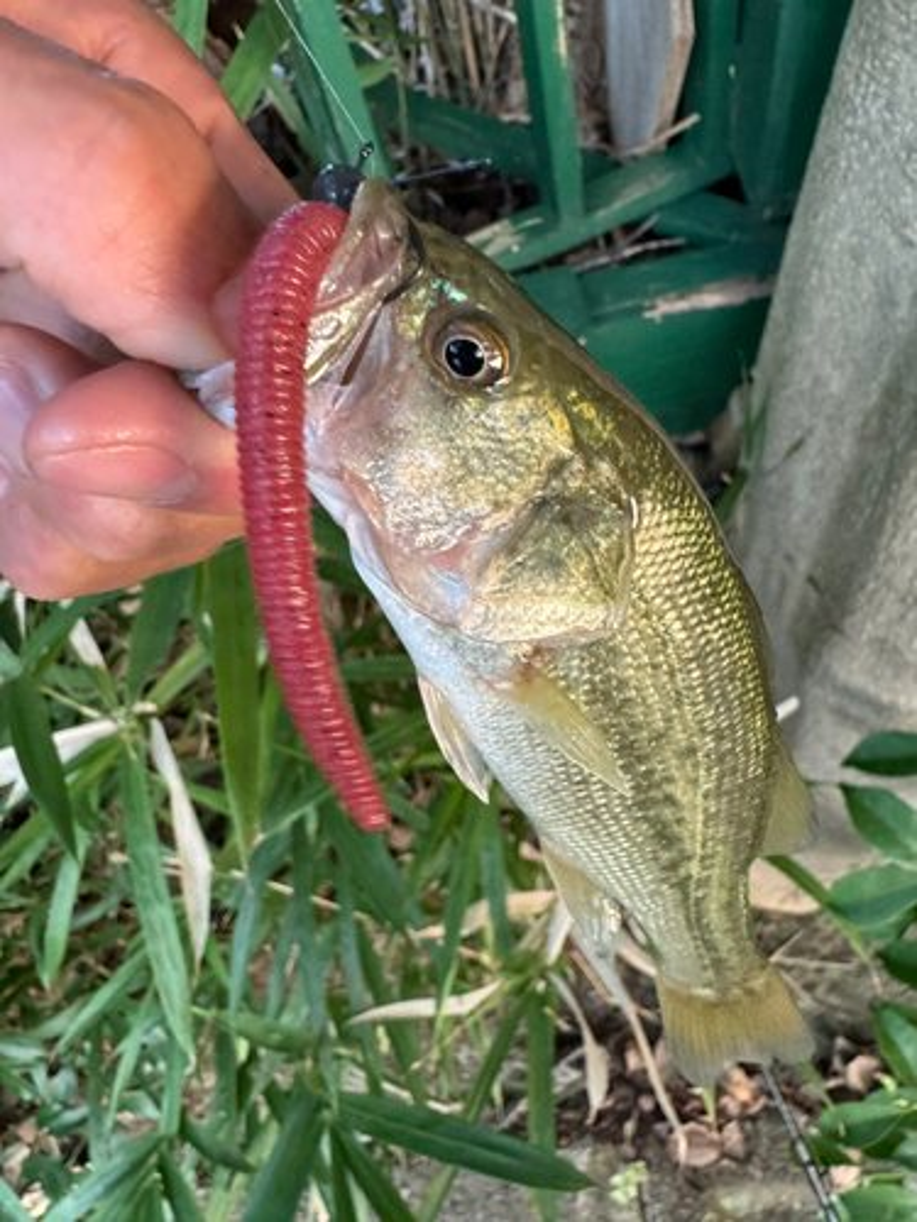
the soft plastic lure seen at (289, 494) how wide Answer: Something like 0.009 meters.
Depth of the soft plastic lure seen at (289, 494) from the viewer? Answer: Roughly 0.163 meters from the viewpoint.
